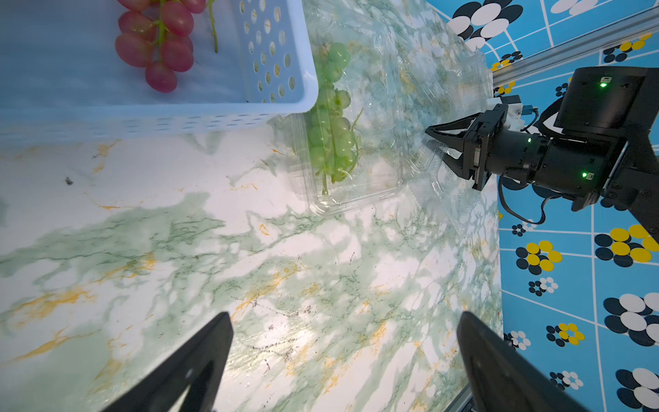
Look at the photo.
Suppose a robot must pull the pale blue perforated basket at (74, 95), not push it, so it ends up further off-centre in the image. Which side of the pale blue perforated basket at (74, 95) should the gripper hold, left or right? Left.
Does dragging the pale blue perforated basket at (74, 95) leftward take it away from the middle of the image? Yes.
